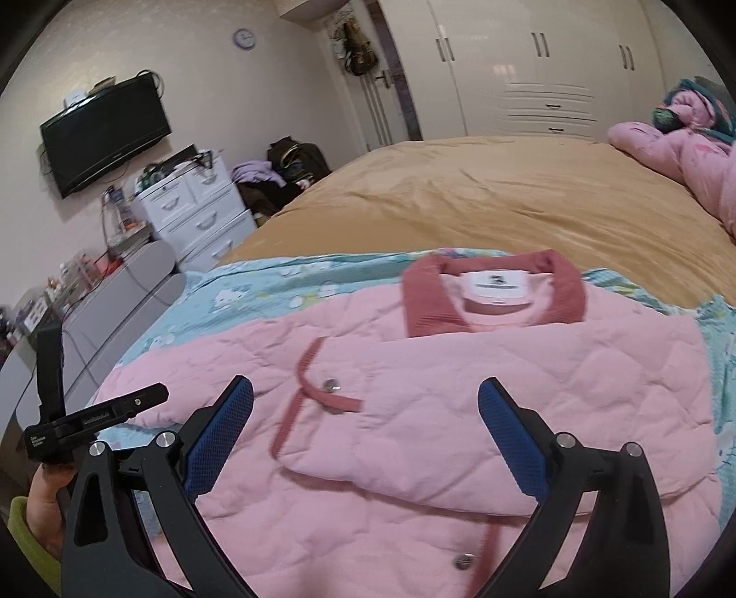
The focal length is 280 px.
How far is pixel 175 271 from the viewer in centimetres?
117.5

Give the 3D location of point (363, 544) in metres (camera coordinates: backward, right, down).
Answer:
(-0.157, -0.002, 0.185)

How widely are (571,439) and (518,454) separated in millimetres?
19

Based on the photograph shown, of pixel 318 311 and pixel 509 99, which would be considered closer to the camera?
pixel 318 311

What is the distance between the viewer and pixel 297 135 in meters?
2.210

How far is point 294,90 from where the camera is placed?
6.733 feet

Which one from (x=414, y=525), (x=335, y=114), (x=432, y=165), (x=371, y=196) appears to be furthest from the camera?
(x=335, y=114)

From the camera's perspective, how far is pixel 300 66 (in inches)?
80.12

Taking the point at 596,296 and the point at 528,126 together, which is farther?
the point at 528,126

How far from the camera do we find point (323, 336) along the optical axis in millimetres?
341

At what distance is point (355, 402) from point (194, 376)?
0.231m

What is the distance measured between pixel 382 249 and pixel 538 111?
219.6 centimetres

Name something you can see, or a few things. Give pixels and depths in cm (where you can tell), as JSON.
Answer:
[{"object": "wall TV", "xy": [106, 134]}, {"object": "tan bedspread", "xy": [483, 198], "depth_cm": 58.8}, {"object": "dark pink collar", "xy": [566, 290], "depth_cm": 26.6}, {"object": "blue cartoon-print blanket", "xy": [258, 285], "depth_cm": 53.4}, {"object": "pink quilted jacket", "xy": [460, 396], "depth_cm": 20.7}, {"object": "bundled pink garment", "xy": [690, 152]}]

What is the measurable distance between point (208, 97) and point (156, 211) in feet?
3.522

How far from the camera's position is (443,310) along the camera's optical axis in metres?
0.314

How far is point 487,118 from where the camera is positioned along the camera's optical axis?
1.790 metres

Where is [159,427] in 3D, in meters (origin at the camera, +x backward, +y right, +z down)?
(-0.302, -0.302, 0.183)

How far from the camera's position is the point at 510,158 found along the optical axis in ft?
2.690
